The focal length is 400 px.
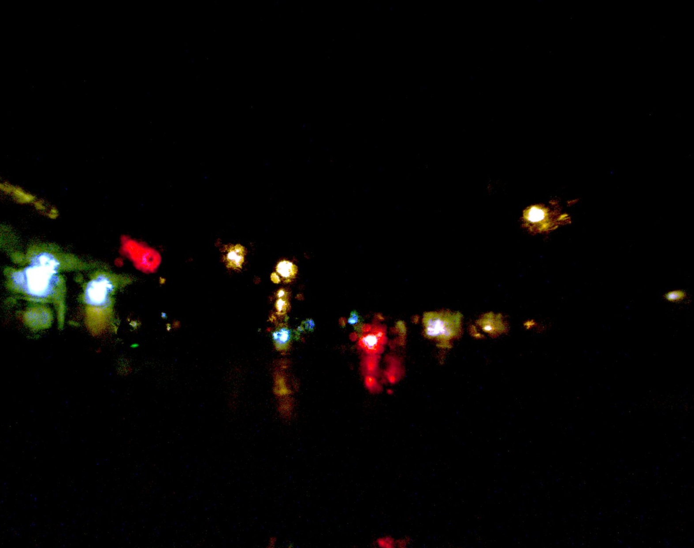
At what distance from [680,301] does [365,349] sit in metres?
16.9

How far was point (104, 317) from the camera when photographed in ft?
49.1

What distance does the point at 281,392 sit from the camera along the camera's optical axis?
10089mm

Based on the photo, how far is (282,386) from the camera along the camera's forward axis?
36.9 feet

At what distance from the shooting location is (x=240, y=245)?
150 ft

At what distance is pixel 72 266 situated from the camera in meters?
10.9

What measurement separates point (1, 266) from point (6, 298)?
846mm

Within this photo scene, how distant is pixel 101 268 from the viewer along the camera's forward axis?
37.9 ft

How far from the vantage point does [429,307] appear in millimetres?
33665

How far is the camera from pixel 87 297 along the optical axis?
1363 centimetres

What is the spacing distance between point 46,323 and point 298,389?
810 cm

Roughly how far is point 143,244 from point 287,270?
18.2 meters

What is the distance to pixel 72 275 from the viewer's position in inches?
478

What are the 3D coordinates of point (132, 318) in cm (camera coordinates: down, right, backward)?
(554, -2813, -4885)

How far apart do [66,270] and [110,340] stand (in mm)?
5178

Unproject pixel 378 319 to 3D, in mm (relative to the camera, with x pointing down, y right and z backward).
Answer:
(4287, 2849, -38648)

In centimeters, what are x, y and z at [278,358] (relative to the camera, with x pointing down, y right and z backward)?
(454, -371, -2113)
